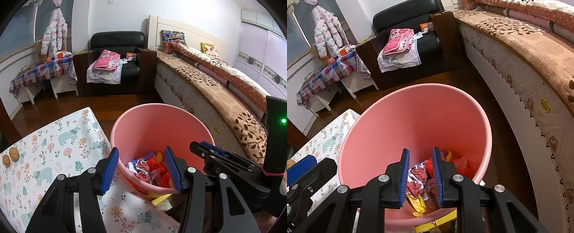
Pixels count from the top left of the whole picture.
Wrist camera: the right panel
If you stretched a string from the yellow wrapper @ (417, 203) straight to the pink bin @ (379, 130), how long would it be?
Answer: Somewhere around 17.5 cm.
How long would a straight line from the spot at pixel (335, 78) to the spot at pixel (378, 144) be?
Answer: About 140.7 cm, straight-line.
please estimate depth for the yellow wrapper @ (417, 203)
Answer: Estimated at 25.2 cm.
Which is nearest the camera out of the spot at pixel (335, 78) and the spot at pixel (378, 144)?
Answer: That's the spot at pixel (378, 144).
